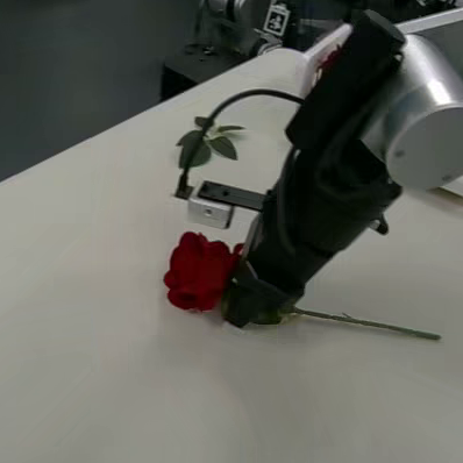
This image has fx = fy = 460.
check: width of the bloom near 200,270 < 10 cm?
Yes
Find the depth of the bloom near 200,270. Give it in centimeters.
Approximately 44.3 cm
